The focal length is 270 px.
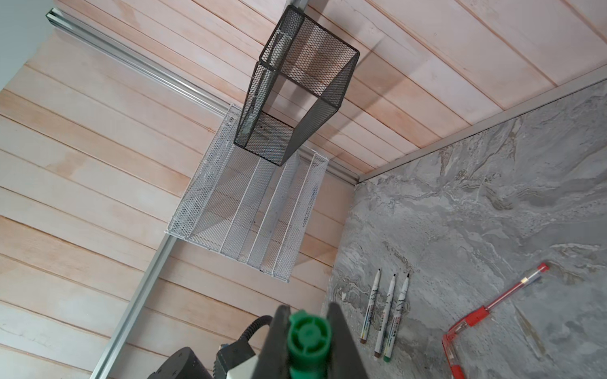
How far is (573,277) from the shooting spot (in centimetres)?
28.1

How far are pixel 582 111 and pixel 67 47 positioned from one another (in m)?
1.080

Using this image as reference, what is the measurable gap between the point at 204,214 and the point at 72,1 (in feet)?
1.976

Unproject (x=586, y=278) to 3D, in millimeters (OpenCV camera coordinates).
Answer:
(278, 80, 271)

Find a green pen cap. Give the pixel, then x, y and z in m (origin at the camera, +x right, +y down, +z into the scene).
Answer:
(308, 336), at (0.001, 0.037, 0.077)

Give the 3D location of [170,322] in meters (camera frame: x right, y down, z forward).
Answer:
(-0.325, 0.299, 0.693)

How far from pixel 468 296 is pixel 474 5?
365mm

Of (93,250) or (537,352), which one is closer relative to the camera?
(537,352)

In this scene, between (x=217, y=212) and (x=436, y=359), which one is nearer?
(x=436, y=359)

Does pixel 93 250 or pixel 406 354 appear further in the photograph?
pixel 93 250

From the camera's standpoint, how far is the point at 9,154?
634 mm

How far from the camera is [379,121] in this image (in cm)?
62.1

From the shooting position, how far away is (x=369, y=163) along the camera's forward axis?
80.3cm

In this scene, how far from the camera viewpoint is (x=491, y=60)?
39.3 centimetres

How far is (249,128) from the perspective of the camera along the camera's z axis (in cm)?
57.4

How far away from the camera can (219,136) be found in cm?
65.1

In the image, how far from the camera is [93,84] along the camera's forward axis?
70.9 cm

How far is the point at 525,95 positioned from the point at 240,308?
756 millimetres
